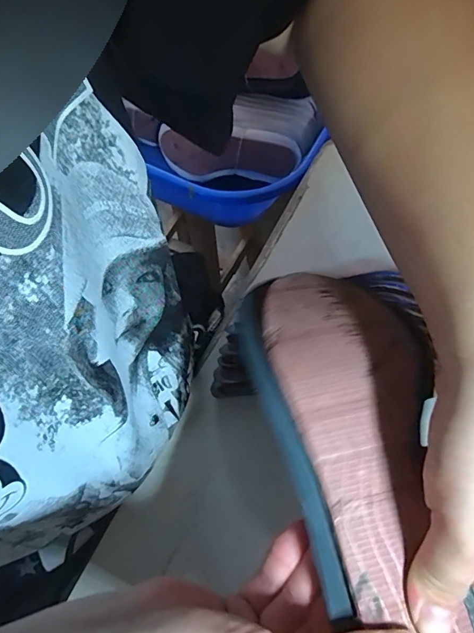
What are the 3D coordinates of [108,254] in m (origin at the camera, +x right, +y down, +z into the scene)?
(-0.077, -0.036, 0.257)

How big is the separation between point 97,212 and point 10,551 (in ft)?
0.778

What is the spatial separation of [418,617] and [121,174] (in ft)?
0.820

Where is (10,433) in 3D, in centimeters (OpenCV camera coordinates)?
(-11.3, 5.8, 20.7)

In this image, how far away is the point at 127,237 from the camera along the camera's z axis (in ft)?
0.844

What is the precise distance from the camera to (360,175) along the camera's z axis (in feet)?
0.728

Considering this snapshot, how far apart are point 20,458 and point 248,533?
227 mm

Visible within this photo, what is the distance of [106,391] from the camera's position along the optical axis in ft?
0.822

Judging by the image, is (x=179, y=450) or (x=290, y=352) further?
(x=179, y=450)

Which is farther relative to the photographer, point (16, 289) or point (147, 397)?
point (147, 397)

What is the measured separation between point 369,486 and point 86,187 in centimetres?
20.6

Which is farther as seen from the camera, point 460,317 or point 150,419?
point 150,419

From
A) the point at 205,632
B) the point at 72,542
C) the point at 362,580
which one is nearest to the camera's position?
the point at 205,632

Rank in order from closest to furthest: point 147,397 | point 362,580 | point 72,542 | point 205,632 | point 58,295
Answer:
point 205,632
point 362,580
point 58,295
point 147,397
point 72,542

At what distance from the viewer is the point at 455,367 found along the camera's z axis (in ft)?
0.494

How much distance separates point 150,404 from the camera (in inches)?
13.11

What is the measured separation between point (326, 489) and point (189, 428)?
0.800ft

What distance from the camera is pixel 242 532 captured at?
36.3cm

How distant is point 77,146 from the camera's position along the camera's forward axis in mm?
221

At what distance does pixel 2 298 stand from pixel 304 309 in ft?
0.473

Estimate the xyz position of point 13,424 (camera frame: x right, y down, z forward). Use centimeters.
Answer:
(-11.2, 5.5, 21.0)

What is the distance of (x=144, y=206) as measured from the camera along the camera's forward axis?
248 mm

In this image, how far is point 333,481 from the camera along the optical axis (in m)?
0.179
